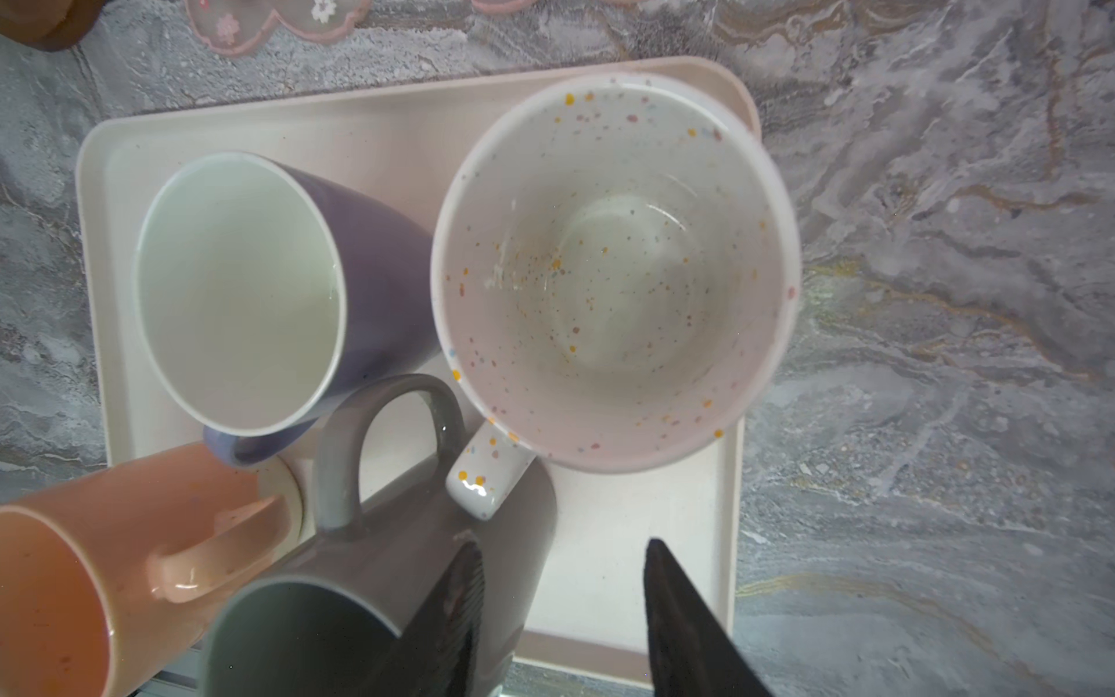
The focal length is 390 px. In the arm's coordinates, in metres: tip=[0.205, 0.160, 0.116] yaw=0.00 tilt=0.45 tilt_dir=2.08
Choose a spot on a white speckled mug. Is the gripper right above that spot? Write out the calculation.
White speckled mug: at (617, 274)
Where the gripper would land: (603, 431)
Gap right in the picture ≈ 0.006 m
Gap up in the picture ≈ 0.072 m
Picture right, in the arm's axes = (cos(yaw), sin(yaw)) = (cos(0.00), sin(0.00)) = (1.000, 0.000)
Picture up, in the arm's axes = (-sin(yaw), cos(yaw)) = (0.000, 1.000)
Move = gap right × picture right + gap up × picture up = 0.006 × (1.000, 0.000) + 0.072 × (0.000, 1.000) = (0.006, 0.072) m
New position = tip + move = (0.205, 0.160) + (0.006, 0.072) = (0.211, 0.232) m
Distance to move = √(0.006² + 0.072²) = 0.072 m
Lined up (within 0.02 m)? 0.072 ≥ 0.02, so no
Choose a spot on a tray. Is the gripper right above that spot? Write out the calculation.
Tray: at (385, 141)
Where the gripper would land: (603, 431)
Gap right in the picture ≈ -0.114 m
Gap up in the picture ≈ 0.138 m
Picture right, in the arm's axes = (cos(yaw), sin(yaw)) = (cos(0.00), sin(0.00)) = (1.000, 0.000)
Picture up, in the arm's axes = (-sin(yaw), cos(yaw)) = (0.000, 1.000)
Move = gap right × picture right + gap up × picture up = -0.114 × (1.000, 0.000) + 0.138 × (0.000, 1.000) = (-0.114, 0.138) m
New position = tip + move = (0.205, 0.160) + (-0.114, 0.138) = (0.091, 0.298) m
Distance to move = √((-0.114)² + 0.138²) = 0.179 m
Lined up (within 0.02 m)? 0.179 ≥ 0.02, so no
